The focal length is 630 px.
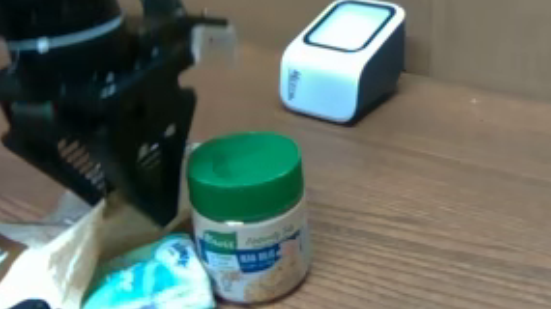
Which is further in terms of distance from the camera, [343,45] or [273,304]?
[343,45]

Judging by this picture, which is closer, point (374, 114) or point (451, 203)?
point (451, 203)

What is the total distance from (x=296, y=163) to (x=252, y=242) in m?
0.05

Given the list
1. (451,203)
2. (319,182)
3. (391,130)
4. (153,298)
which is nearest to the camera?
(153,298)

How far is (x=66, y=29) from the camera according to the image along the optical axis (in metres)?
0.31

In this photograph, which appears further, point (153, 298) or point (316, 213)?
point (316, 213)

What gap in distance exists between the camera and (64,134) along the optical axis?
1.099 ft

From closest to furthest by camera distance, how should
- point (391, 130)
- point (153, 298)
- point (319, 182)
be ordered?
point (153, 298)
point (319, 182)
point (391, 130)

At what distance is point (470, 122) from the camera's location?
0.58m

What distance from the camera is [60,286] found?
1.192 ft

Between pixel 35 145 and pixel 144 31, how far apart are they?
0.08 metres

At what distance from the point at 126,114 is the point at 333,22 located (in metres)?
0.34

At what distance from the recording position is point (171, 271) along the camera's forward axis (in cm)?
38.4

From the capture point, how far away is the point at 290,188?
14.15 inches

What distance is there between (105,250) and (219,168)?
8.7 centimetres

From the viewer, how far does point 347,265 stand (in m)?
0.41

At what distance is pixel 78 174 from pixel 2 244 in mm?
57

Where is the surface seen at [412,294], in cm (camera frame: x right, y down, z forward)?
(8.4, 8.5, 38.0)

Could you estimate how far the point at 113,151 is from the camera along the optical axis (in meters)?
0.33

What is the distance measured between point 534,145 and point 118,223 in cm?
34.8

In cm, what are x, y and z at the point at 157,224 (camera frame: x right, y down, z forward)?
(-6.7, 4.1, 39.3)

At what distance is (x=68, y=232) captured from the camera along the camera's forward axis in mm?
384

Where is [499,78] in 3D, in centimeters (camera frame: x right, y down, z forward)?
(23.8, -8.1, 63.6)
